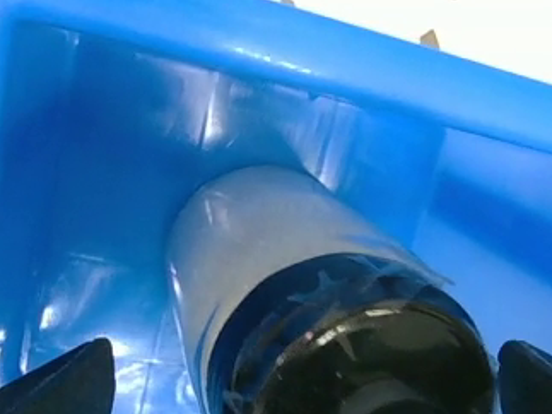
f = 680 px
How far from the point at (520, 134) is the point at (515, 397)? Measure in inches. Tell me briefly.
Close to 2.0 inches.
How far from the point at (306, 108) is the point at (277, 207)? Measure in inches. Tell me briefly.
Close to 2.2 inches.
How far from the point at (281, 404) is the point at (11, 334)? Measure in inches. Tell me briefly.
Close to 5.0 inches.
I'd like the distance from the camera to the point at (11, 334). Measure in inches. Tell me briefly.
About 8.4 inches.
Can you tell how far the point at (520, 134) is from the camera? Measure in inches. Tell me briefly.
About 4.9 inches.
